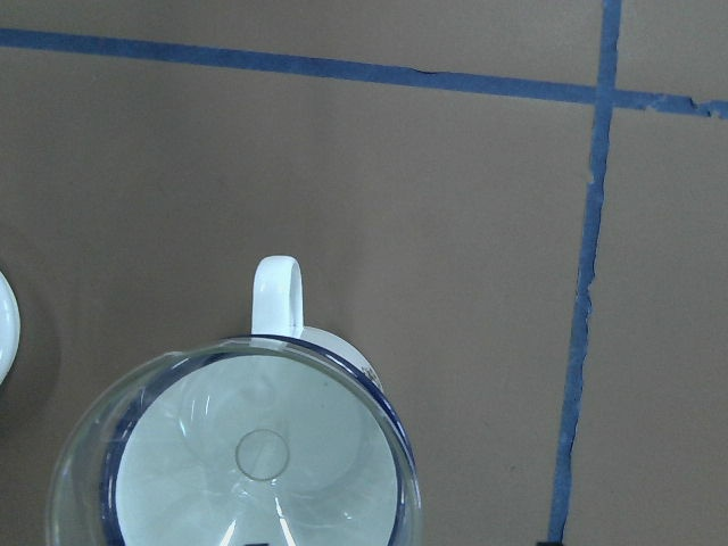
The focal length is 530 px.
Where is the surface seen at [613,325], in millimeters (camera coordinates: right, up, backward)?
(132, -27, -280)

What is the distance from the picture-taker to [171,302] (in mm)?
279

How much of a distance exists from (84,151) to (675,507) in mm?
368

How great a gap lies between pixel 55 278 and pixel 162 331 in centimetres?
6.3

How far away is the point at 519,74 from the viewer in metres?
0.277

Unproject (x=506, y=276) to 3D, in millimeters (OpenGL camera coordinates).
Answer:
(76, -1, -280)

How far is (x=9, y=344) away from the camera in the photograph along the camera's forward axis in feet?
0.890

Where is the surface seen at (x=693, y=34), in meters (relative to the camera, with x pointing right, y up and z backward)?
(0.174, 0.127, -0.277)

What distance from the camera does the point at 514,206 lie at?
0.279 m

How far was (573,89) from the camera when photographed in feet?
0.910

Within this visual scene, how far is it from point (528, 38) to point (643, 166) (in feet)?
0.298

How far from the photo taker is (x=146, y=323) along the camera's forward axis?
0.279 m

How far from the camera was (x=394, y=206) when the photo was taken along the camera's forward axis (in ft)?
0.914

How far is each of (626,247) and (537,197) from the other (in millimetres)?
54

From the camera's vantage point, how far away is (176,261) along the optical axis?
279 mm

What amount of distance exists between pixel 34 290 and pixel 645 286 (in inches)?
12.75

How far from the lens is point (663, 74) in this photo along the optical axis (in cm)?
27.7

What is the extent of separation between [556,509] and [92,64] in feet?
1.120
